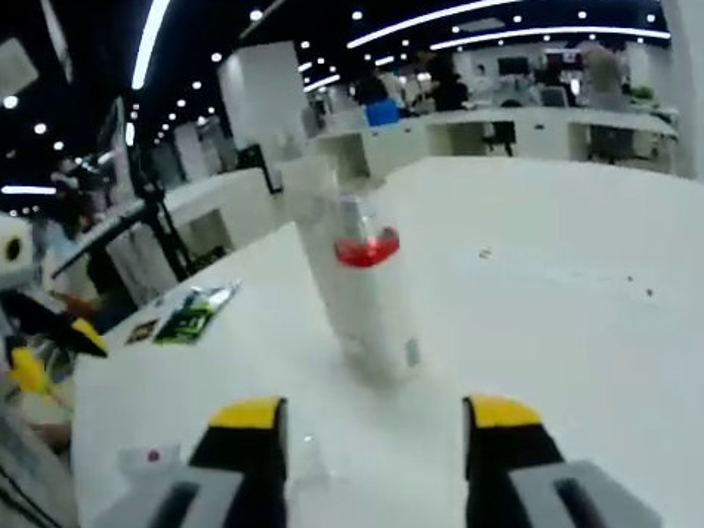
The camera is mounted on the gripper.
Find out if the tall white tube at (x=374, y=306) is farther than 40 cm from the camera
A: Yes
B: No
B
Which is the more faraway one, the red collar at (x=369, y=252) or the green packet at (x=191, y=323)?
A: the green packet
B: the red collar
A
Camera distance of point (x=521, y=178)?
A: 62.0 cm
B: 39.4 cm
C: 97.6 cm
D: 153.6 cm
A
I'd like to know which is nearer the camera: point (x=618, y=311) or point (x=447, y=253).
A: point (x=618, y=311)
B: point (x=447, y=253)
A
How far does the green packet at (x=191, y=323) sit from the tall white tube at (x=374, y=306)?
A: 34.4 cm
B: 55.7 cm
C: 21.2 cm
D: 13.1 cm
A
